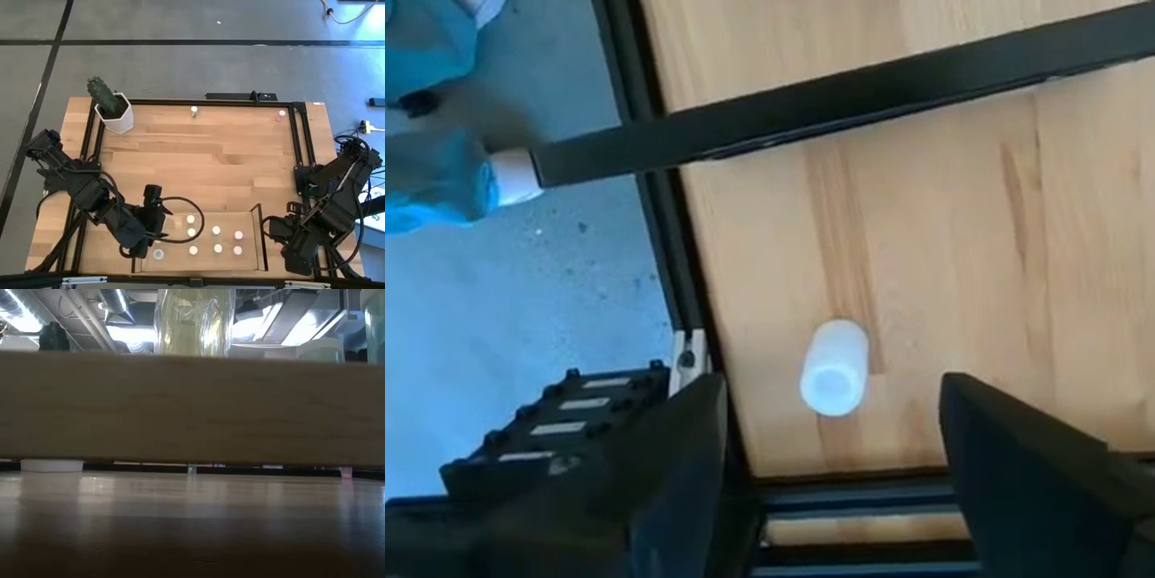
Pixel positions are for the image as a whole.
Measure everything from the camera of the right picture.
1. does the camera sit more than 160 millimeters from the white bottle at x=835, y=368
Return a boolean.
True
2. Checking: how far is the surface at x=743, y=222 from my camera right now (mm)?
About 339 millimeters from the camera.
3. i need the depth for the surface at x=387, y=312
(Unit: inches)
The surface at x=387, y=312 sits about 57.7 inches away.
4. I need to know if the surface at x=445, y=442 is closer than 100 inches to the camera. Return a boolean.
True
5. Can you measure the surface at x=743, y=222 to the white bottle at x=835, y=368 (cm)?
Roughly 10.3 centimeters in a straight line.
